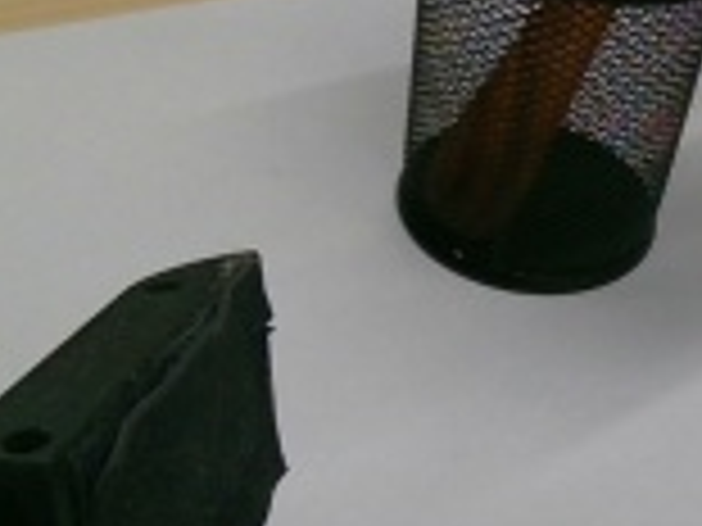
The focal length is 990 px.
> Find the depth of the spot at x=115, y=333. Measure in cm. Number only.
8.9
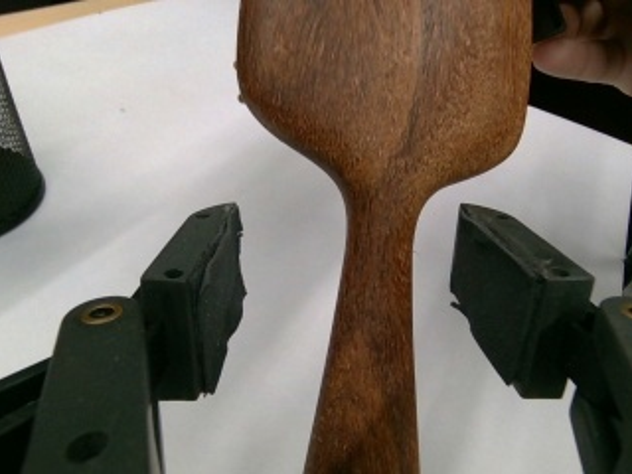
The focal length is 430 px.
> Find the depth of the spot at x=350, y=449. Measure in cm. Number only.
9.5
